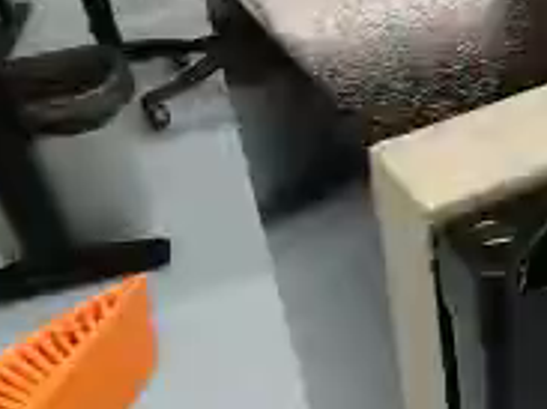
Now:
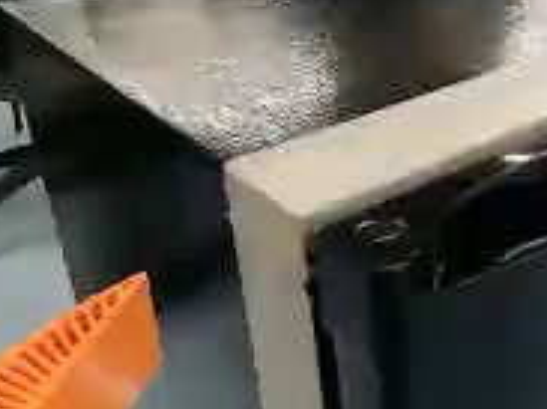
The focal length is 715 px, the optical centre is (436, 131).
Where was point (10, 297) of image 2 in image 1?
[205, 167]
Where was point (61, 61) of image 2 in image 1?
[243, 12]
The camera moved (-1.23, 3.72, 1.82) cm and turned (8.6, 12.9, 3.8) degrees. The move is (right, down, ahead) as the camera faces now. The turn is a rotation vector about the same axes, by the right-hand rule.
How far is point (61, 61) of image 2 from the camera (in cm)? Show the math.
Match in image 1: (243, 12)
Lens distortion: small
Corrected for the turn = (243, 12) rotated by (-8.6, -12.9, -3.8) degrees = (55, 134)
Parallax in y = 134 - 61 = 73 px
Pixels from centre = 134 - 131 = 3 px
Depth = (focal length · move down - pixels from centre · move ahead) / parallax = (715 · 3.72 - 3 · 1.82) / 73 = (2659.8 - 5.46) / 73 = 2654.34 / 73 = 36.4 cm
